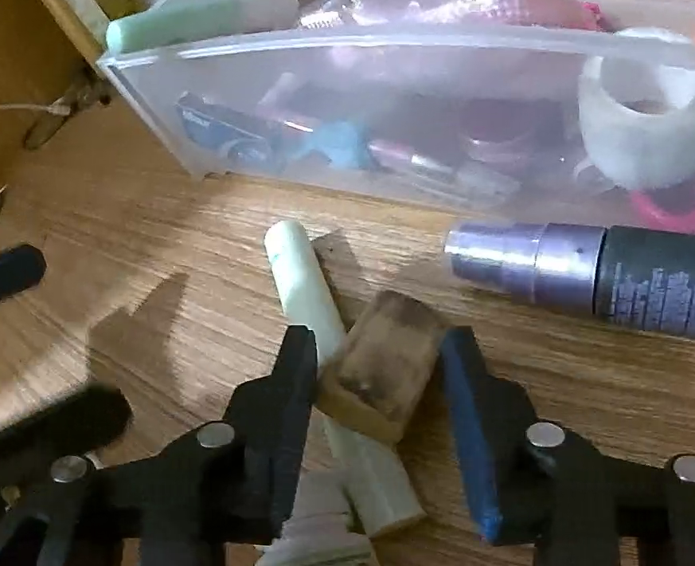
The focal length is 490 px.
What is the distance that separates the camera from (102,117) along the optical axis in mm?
328

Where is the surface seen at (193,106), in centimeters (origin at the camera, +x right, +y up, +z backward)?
(-5.9, 6.5, -17.1)

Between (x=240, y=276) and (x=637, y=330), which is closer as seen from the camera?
(x=637, y=330)

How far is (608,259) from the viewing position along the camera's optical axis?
0.349 feet

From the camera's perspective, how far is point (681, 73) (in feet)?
0.225

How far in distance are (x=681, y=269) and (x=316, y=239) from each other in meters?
0.123

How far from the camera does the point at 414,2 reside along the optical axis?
0.382 feet

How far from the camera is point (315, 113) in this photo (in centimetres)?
14.2

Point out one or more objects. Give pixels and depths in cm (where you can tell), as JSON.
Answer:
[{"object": "pale green tube", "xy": [321, 321]}, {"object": "brown block", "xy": [384, 362], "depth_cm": 12.0}, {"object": "white tape roll", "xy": [646, 127], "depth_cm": 8.7}, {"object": "purple spray bottle", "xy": [614, 282], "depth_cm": 10.5}, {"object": "clear plastic bin", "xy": [543, 43]}, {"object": "teal bottle", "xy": [193, 21], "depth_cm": 14.3}]

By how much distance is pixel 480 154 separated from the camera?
0.411ft

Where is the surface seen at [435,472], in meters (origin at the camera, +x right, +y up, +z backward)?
(0.022, -0.050, -0.122)

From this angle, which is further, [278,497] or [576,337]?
[576,337]

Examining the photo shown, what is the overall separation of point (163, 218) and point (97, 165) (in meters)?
0.108

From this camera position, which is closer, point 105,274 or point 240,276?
point 240,276

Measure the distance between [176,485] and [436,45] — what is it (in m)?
0.097

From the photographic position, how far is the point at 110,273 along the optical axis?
221 mm

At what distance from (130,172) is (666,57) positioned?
0.883 ft

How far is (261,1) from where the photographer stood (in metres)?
0.155
